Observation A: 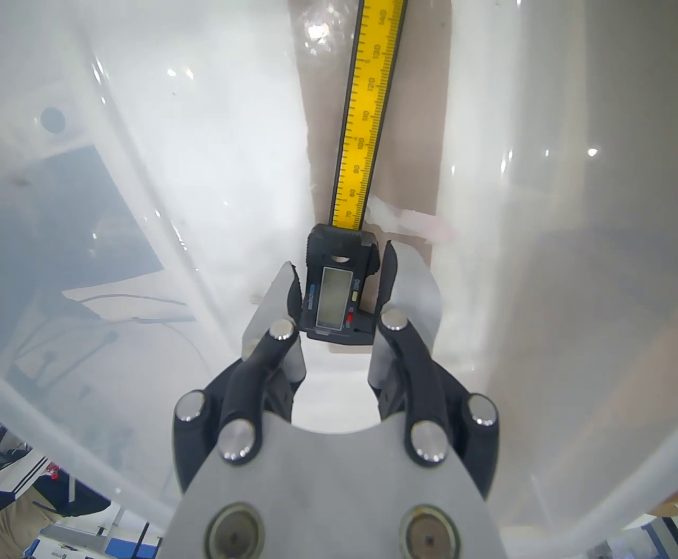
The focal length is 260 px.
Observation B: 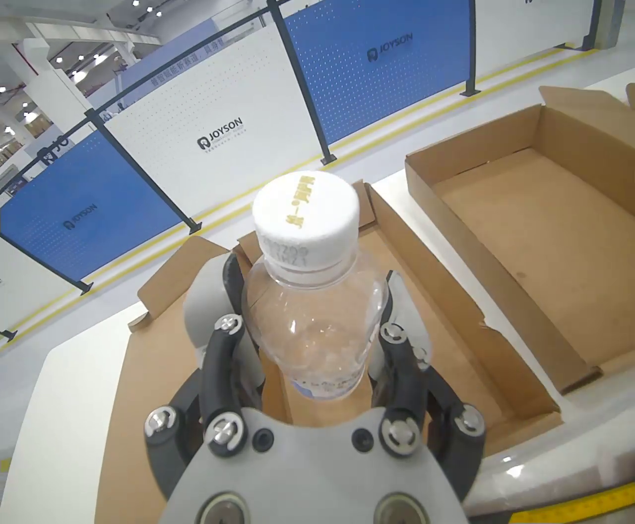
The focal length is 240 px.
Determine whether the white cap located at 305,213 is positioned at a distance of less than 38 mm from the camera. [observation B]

No

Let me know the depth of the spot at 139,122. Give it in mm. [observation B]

I'd say 1702 mm.

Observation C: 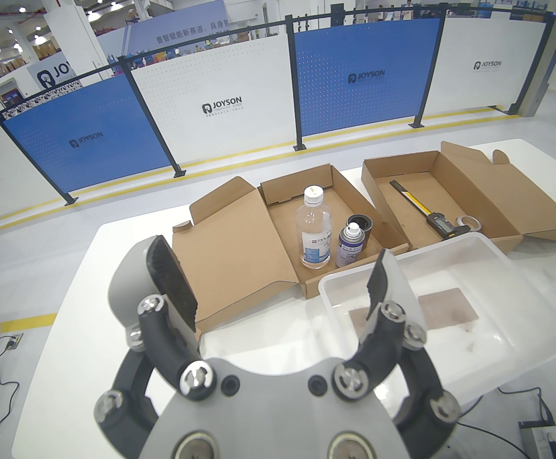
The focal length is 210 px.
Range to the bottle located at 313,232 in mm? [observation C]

Maybe 367 mm.

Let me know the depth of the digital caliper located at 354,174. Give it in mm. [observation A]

Estimated at 106 mm.

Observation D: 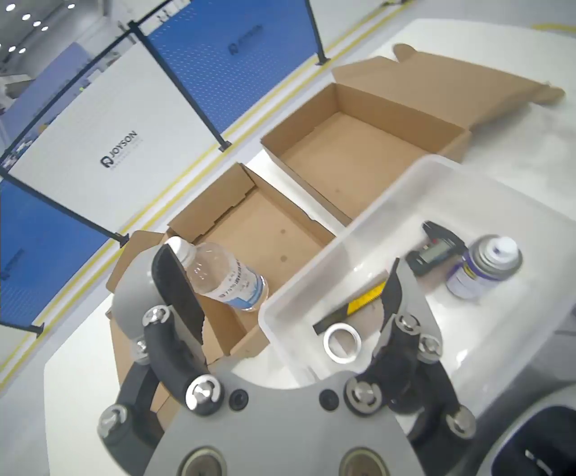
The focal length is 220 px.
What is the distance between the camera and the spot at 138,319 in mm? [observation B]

Roughly 400 mm.

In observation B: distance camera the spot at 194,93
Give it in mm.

1673 mm from the camera.

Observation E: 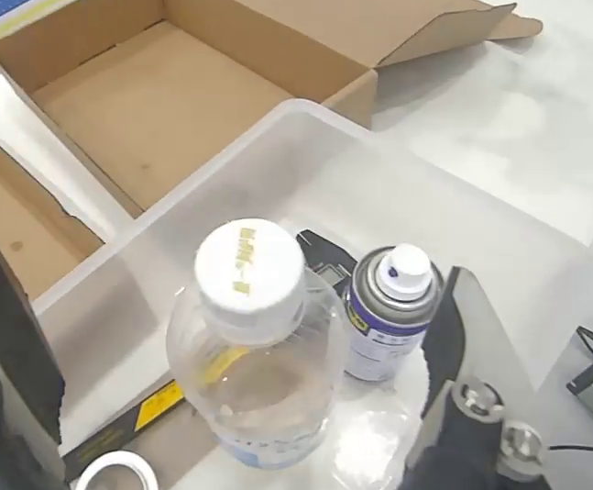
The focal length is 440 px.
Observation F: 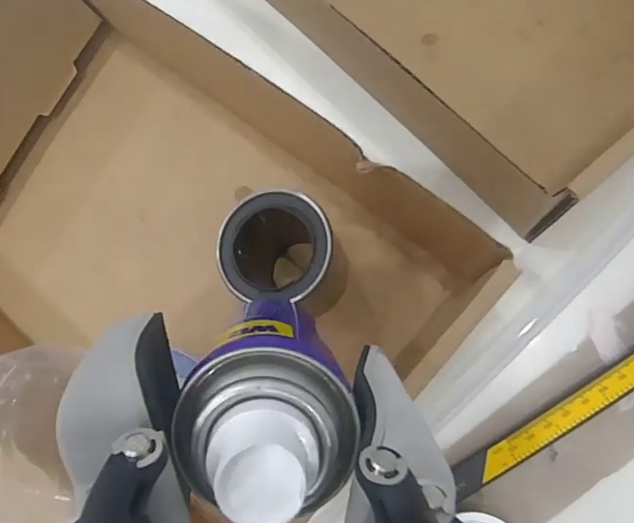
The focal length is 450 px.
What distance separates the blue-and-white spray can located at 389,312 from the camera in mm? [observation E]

I'd say 200 mm.

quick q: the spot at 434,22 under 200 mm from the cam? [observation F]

No

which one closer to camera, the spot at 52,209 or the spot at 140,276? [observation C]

The spot at 140,276 is nearer.

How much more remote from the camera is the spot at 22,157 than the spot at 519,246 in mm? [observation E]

Around 155 mm, I think.

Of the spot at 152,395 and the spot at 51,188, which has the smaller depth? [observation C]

The spot at 152,395 is closest.

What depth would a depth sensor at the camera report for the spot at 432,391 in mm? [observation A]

The camera is 66 mm from the spot at 432,391.

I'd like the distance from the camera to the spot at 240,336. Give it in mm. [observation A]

It's 178 mm away.

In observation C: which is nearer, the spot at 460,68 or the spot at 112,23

The spot at 112,23 sits closer.

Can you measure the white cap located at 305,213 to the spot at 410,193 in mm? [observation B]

Roughly 352 mm in a straight line.

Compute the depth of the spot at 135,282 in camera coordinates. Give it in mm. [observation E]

About 253 mm from the camera.

